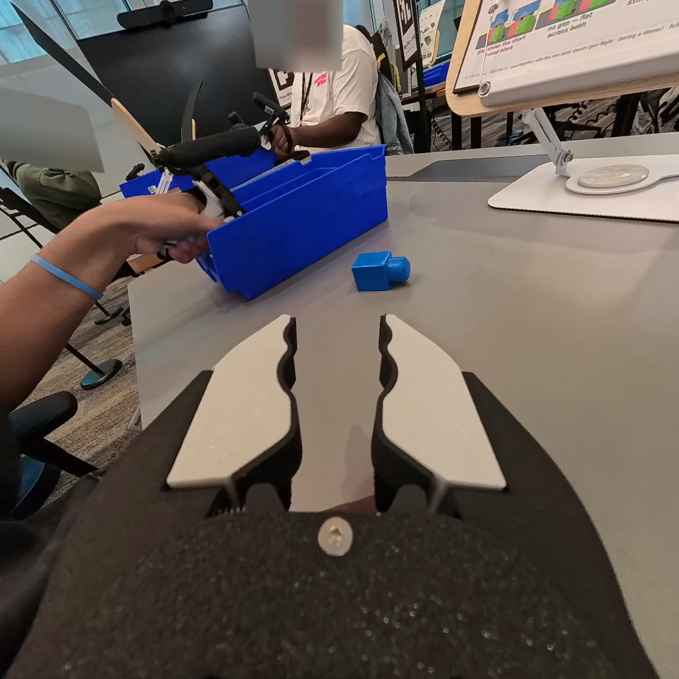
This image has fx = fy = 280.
Relative to the camera, the surface at (x=36, y=599) sits at a depth of 18.9 cm.
The surface at (x=222, y=245) sits 33.2 cm from the camera.
The z-distance from the camera to the surface at (x=17, y=649) is 17.4 cm.
